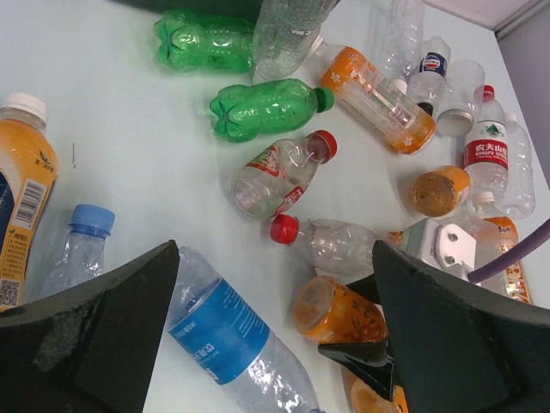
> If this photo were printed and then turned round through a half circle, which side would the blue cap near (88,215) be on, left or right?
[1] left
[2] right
[2] right
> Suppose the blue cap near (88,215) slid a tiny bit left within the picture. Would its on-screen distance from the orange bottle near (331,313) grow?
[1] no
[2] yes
[2] yes
